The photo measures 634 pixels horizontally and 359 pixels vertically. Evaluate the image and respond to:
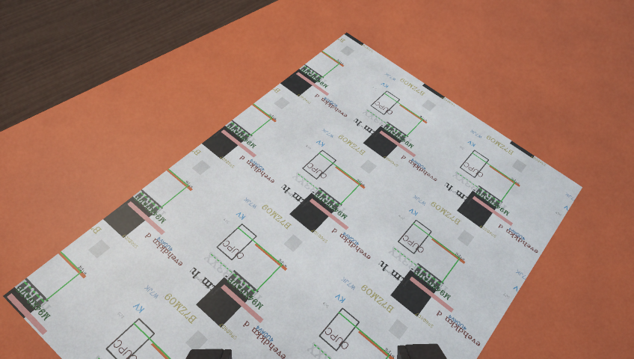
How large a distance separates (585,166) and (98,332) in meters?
0.34

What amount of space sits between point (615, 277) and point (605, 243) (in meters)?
0.02

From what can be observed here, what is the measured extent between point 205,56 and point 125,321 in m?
0.20

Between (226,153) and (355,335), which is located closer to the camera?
(355,335)

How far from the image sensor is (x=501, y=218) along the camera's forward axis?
0.34 meters

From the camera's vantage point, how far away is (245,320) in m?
0.28

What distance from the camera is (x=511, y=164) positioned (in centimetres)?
36.4

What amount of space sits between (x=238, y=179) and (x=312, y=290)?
0.278 ft

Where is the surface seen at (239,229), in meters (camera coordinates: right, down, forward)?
(-0.046, 0.030, 0.308)

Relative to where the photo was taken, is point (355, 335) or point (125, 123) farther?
point (125, 123)

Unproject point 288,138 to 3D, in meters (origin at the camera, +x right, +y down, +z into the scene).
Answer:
(-0.019, -0.027, 0.350)

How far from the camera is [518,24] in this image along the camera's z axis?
1.484ft

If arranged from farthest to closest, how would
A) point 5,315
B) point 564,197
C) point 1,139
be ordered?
point 564,197
point 1,139
point 5,315

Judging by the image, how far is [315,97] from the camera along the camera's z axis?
0.37 metres

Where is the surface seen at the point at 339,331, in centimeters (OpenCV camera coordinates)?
(1.2, 8.3, 28.3)

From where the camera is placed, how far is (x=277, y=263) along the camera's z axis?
11.79 inches

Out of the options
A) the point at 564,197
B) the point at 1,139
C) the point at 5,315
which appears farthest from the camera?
the point at 564,197

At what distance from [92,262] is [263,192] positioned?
10.5 centimetres

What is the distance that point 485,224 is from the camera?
33.4 cm

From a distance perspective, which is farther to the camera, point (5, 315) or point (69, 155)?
point (69, 155)

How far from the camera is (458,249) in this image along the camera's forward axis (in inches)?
12.64

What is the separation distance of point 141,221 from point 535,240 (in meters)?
0.24

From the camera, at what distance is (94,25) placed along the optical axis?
1247mm
